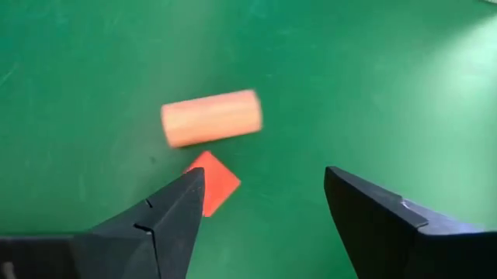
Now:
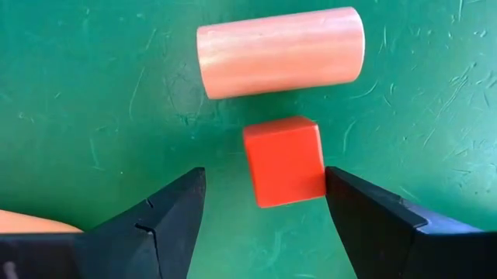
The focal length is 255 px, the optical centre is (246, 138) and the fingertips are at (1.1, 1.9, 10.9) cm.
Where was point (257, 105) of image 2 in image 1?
[200, 149]
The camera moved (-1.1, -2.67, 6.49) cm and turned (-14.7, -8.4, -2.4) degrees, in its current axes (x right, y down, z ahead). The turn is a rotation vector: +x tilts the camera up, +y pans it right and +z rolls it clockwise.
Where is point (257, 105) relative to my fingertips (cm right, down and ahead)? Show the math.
Match in image 1: (200, 149)
Lens distortion: small
Corrected for the turn = (200, 149) rotated by (14.7, 8.4, 2.4) degrees = (238, 82)
Shift in y = 82 - 105 = -23 px
Pixels from centre = 82 - 138 = -56 px
Depth = (focal length * move down - pixels from centre * move ahead) / shift = (255 * (-2.67) - (-56) * 6.49) / (-23) = (-680.85 - (-363.44)) / (-23) = -317.41 / (-23) = 13.8 cm
Right of the camera = (x - centre x) * depth / focal length = (257 - 246) * 13.8 / 255 = 0.6 cm
Down from the camera = (y - centre y) * depth / focal length = (105 - 138) * 13.8 / 255 = -1.8 cm
Offset = (right, down, depth) - fingertips = (0.6, -1.8, 13.8) - (1.1, 1.9, 10.9) = (-0.5, -3.7, 2.9) cm
Between the fingers? no
